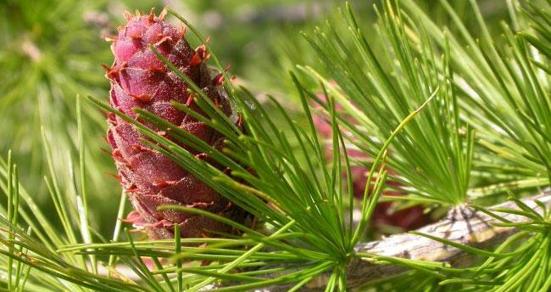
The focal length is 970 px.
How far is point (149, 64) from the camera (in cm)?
15.5
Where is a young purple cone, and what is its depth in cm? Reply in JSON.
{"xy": [156, 99], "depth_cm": 15.5}
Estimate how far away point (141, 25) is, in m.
0.16
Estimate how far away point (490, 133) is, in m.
0.19
